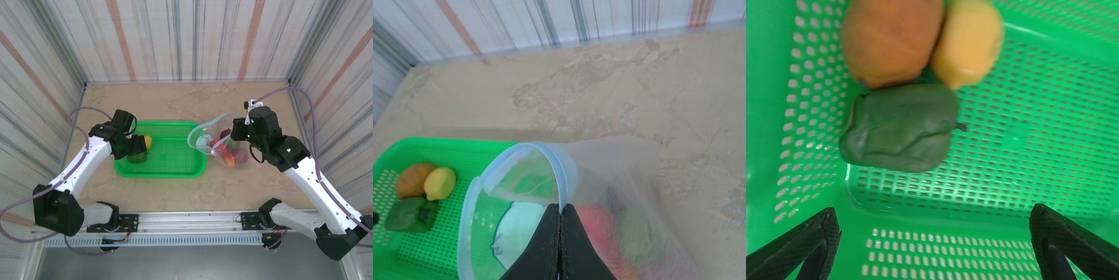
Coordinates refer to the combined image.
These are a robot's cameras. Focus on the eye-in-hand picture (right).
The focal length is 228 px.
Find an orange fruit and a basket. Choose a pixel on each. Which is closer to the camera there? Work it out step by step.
Orange fruit: at (891, 38), depth: about 12.7 cm
Basket: at (1026, 175), depth: about 23.2 cm
Depths: 12.7 < 23.2
Closer: orange fruit
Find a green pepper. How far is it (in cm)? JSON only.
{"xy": [900, 128], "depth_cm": 14.7}
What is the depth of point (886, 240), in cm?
19.1
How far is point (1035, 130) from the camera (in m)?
0.224
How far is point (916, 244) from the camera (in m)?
0.195
